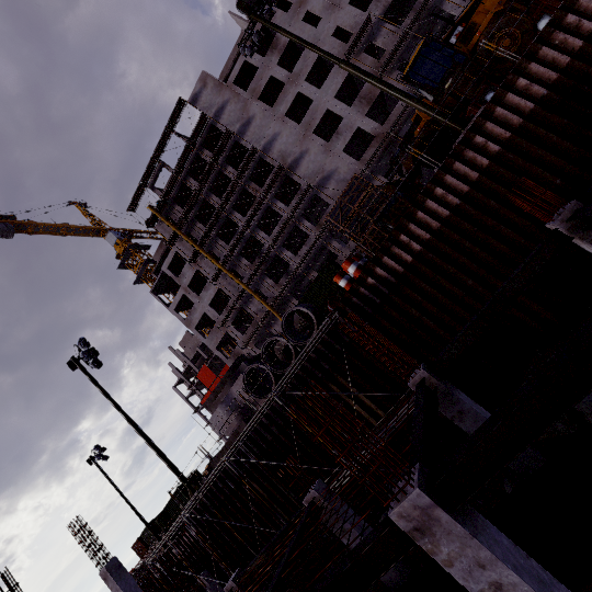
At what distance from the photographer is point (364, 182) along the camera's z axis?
14.4 m

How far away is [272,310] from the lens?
3872cm

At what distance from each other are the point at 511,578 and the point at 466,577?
0.49 m

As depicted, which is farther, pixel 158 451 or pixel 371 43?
pixel 371 43

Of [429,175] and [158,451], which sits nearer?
[158,451]

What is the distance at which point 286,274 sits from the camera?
40.6 meters

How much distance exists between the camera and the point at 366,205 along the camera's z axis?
14513 millimetres

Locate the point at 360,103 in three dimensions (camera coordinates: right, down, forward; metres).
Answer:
(6.40, -19.76, 35.74)

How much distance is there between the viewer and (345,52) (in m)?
34.0

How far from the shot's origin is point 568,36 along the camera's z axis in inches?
434

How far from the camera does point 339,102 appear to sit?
36.4 meters

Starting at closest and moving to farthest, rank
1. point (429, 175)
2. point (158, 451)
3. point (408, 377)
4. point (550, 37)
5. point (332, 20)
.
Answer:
point (408, 377), point (550, 37), point (158, 451), point (332, 20), point (429, 175)

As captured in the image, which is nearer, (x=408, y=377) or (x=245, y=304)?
(x=408, y=377)

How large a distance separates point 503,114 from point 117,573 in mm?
22811

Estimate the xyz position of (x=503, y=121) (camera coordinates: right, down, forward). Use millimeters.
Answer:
(6852, -5849, 11937)

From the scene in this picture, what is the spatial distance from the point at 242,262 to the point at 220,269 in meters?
2.83

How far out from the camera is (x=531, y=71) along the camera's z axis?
453 inches

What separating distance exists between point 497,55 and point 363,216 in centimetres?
772

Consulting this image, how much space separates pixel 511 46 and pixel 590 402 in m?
12.8

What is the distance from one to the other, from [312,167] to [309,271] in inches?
449

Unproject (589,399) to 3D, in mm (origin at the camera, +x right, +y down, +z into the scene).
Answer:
(6890, 2425, 8816)

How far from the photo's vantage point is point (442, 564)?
462cm

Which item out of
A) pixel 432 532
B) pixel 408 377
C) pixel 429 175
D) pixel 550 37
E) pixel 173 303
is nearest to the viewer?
pixel 432 532
